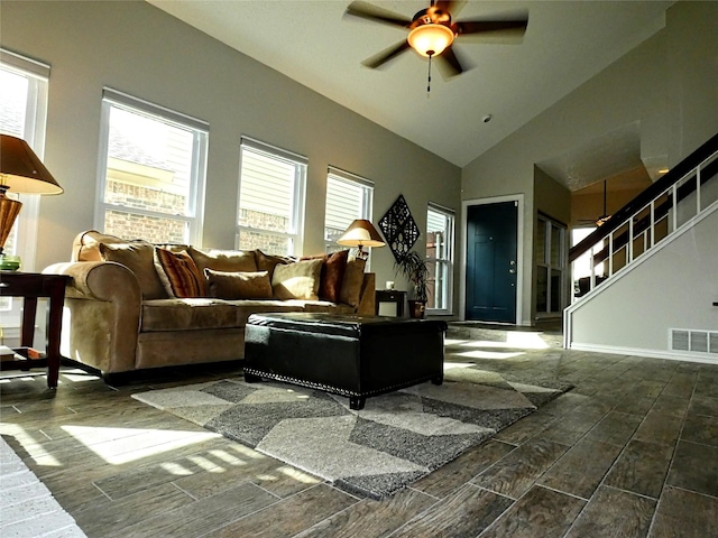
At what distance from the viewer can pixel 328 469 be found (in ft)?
4.69

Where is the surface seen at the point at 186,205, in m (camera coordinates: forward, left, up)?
(4.09, 1.57, 0.58)

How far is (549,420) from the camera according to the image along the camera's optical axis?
208 cm

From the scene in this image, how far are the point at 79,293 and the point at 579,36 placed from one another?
5.82 m

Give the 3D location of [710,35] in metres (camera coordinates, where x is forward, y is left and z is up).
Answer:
(5.02, -3.93, 2.61)

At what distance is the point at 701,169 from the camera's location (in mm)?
4715

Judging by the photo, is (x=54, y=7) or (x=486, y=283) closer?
(x=54, y=7)

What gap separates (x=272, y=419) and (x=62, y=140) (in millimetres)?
2677

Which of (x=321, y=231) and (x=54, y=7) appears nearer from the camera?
(x=54, y=7)

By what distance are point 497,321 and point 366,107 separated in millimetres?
3845

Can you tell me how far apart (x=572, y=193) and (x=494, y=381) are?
861cm

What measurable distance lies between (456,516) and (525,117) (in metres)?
6.77

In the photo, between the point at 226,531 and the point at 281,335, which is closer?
the point at 226,531

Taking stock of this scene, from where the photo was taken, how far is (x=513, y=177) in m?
7.11

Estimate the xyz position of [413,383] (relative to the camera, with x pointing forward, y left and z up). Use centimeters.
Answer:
(245, -30, -63)

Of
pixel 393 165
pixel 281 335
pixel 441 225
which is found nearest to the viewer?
pixel 281 335

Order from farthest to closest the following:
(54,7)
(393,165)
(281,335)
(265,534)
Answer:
1. (393,165)
2. (54,7)
3. (281,335)
4. (265,534)

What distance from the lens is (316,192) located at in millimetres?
5207

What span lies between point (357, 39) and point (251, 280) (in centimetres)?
265

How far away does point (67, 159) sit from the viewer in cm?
325

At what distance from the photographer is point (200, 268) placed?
3615 millimetres

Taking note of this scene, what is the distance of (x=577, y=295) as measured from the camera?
391 inches

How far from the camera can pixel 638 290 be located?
453cm
